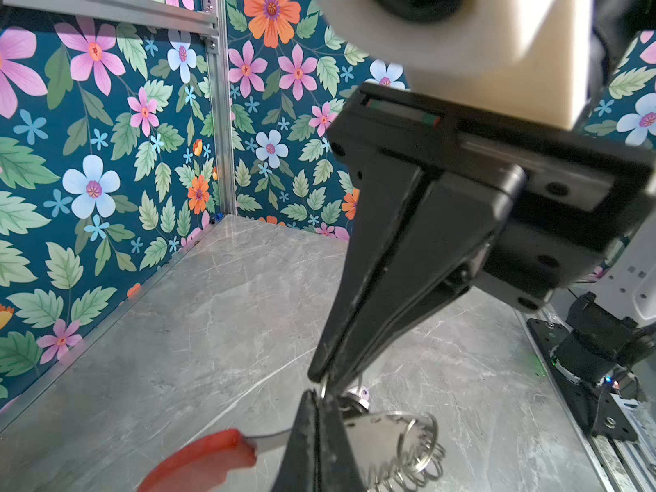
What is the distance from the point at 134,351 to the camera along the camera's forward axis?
39.6 cm

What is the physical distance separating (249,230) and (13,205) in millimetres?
418

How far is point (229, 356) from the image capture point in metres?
0.411

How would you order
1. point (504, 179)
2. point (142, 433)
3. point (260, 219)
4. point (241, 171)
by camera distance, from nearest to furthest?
point (504, 179) < point (142, 433) < point (241, 171) < point (260, 219)

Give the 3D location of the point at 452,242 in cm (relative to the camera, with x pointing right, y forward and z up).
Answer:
(3.7, 8.4, 0.1)

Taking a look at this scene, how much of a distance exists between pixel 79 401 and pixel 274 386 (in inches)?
9.53

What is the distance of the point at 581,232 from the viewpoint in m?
0.089

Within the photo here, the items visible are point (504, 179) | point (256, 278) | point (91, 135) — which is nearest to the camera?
point (504, 179)

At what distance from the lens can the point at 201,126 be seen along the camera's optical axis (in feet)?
2.043

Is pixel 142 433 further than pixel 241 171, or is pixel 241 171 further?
pixel 241 171

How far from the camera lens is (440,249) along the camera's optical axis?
3.34 inches

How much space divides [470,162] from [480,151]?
0.010m

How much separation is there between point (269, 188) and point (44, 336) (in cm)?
52.6

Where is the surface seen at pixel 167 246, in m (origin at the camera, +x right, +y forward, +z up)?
(-0.345, 0.580, -0.001)

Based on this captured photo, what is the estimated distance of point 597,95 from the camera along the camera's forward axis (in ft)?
0.368

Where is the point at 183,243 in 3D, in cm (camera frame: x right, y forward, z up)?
(-33.8, 63.3, 0.5)

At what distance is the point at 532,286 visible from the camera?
11.1cm

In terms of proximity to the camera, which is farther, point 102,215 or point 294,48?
point 294,48

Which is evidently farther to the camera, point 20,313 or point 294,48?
point 294,48

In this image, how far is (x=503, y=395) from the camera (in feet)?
1.395

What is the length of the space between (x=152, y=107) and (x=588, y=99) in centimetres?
58.4

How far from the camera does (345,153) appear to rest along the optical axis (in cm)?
12.2

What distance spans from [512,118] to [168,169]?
0.603m
